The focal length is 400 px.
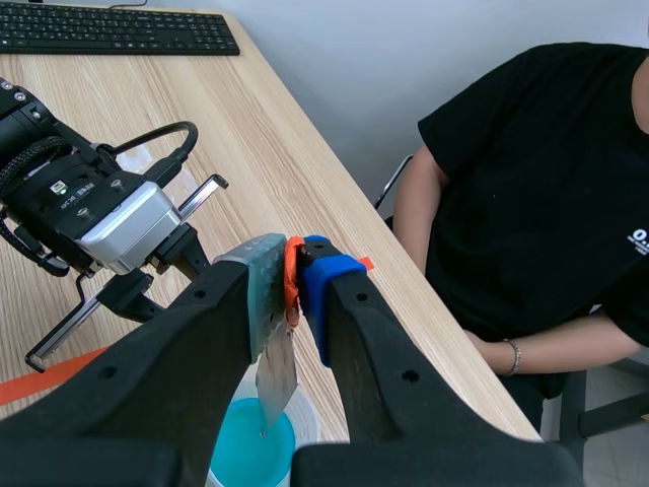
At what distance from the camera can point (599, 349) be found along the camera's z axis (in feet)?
2.08

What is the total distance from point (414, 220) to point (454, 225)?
7.3 cm

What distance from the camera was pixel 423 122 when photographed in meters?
0.74

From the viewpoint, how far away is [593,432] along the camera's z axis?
117.7 cm

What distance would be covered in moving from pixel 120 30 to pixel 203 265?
614mm

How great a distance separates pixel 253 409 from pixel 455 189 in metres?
0.52

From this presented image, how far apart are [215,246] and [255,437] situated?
0.23 m

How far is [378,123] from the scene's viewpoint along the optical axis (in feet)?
3.16

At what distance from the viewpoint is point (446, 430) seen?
5.5 cm

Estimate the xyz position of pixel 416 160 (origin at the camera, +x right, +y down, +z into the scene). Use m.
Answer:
(0.165, -0.156, 0.769)

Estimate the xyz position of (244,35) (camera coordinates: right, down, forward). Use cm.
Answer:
(-17.6, -42.2, 80.5)

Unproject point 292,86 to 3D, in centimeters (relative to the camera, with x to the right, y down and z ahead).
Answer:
(-9.0, -36.3, 93.1)

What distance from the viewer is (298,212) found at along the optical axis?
0.56 metres

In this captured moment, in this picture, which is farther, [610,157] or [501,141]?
[501,141]

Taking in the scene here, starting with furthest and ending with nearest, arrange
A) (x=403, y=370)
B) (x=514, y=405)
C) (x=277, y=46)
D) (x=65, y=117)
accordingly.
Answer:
(x=277, y=46), (x=65, y=117), (x=514, y=405), (x=403, y=370)

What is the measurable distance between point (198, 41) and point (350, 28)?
1.007 ft

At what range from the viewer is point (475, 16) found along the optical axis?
756 millimetres

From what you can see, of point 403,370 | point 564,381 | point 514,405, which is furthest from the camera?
point 564,381

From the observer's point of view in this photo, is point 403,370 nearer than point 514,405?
Yes

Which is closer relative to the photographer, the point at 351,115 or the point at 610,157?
the point at 610,157

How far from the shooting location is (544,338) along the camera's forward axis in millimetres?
663

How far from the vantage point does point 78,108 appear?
22.08 inches

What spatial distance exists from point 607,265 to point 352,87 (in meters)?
0.62
